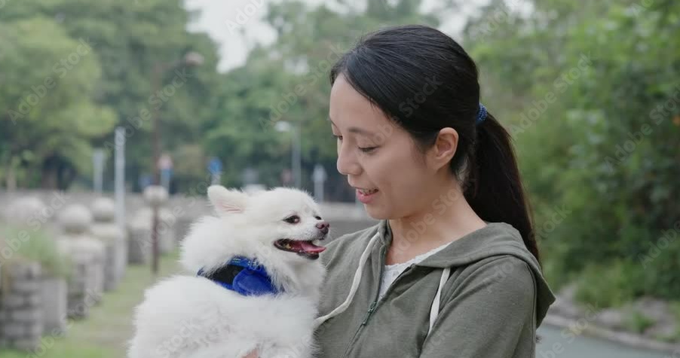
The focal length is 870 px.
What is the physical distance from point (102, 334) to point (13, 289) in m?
2.67

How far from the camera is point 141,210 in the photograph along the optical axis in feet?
99.8

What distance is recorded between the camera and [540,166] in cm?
1968

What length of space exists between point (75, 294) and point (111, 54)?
1757 inches

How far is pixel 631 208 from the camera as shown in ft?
52.7

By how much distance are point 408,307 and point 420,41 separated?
789 mm

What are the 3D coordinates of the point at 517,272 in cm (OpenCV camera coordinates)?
(50, 26, 242)

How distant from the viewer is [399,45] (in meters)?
2.58

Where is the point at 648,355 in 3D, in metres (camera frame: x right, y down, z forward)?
(4.39, 2.51, 12.31)

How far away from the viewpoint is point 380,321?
2576 millimetres

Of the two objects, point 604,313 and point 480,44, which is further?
point 480,44

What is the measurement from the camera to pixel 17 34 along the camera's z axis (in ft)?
143

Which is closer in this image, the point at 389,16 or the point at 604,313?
the point at 604,313

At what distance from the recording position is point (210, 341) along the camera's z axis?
112 inches

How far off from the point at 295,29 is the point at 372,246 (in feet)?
193

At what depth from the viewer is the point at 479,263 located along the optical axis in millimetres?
2466

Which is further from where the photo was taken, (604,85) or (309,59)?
(309,59)

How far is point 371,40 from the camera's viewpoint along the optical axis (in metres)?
2.67

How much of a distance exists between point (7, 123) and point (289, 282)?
47804mm

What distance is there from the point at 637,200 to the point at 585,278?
1813mm

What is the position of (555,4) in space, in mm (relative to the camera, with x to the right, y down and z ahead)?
(5598, -4513, 22517)

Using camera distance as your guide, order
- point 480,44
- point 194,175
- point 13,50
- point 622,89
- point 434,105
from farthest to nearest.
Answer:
point 194,175 > point 13,50 > point 480,44 > point 622,89 > point 434,105

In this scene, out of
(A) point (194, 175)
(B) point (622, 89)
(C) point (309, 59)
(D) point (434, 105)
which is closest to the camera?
(D) point (434, 105)
